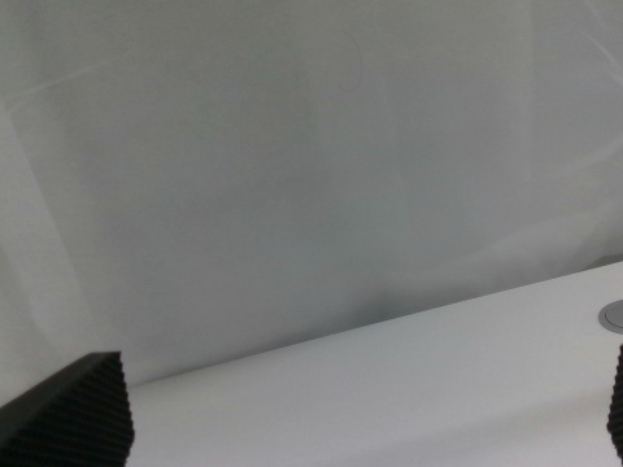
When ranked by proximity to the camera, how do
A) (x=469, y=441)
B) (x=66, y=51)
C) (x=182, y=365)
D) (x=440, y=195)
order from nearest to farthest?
1. (x=469, y=441)
2. (x=66, y=51)
3. (x=440, y=195)
4. (x=182, y=365)

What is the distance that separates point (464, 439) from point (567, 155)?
0.33m

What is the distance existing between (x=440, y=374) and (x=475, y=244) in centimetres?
17.6

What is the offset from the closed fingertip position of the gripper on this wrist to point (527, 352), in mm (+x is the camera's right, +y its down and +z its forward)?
(169, 68, 369)

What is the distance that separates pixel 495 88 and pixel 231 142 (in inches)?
10.26

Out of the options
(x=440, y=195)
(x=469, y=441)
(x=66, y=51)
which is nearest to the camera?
(x=469, y=441)

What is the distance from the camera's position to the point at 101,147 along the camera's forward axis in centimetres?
55.8

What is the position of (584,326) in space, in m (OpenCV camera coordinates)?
(0.237, 0.080, 0.498)

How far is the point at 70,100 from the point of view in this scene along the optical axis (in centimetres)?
54.3

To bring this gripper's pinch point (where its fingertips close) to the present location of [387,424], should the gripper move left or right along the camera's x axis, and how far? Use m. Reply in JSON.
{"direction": "right", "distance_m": 0.045}

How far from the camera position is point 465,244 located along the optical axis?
0.62 meters

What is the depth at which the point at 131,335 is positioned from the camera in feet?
2.04

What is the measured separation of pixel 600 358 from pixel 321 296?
0.28 m

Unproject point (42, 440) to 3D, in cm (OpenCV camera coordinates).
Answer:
(-4.1, 3.2, 9.3)

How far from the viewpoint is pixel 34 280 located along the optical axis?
59.6 cm

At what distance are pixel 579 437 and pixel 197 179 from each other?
393 mm

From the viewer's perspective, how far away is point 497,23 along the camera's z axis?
0.55 m

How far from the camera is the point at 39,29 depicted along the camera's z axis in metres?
0.52

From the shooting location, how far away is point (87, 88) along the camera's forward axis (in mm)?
541

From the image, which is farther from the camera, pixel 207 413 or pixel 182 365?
pixel 182 365

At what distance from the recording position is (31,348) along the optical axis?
62.0cm

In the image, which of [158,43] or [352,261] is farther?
[352,261]

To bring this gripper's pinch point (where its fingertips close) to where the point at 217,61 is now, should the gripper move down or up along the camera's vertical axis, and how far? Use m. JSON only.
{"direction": "up", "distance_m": 0.189}

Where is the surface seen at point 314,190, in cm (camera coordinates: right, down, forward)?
(0.3, -4.3, 58.4)

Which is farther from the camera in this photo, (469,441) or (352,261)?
(352,261)

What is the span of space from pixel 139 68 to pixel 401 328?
1.142 ft

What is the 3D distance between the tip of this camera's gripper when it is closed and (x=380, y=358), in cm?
43.8
